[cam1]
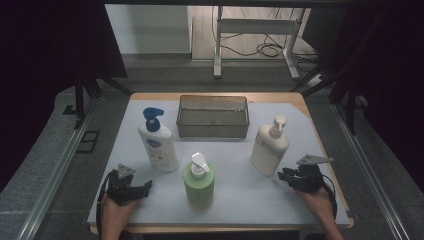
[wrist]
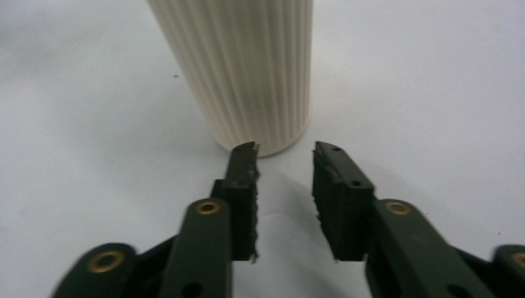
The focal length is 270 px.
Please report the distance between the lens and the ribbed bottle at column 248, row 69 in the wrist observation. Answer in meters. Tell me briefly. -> 0.089 m, roughly.
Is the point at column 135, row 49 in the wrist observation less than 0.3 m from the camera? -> yes
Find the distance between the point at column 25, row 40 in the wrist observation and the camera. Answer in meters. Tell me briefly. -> 0.214 m.
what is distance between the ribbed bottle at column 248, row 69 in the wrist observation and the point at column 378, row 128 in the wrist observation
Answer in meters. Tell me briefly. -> Best guess: 0.083 m.
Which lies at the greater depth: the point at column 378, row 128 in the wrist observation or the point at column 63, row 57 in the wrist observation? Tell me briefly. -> The point at column 63, row 57 in the wrist observation.
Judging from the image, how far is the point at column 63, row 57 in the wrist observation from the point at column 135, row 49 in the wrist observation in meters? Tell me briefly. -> That's roughly 0.056 m.
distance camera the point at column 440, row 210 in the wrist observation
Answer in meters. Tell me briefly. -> About 0.116 m from the camera.
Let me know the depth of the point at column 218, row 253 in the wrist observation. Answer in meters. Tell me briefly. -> I'd say 0.055 m.
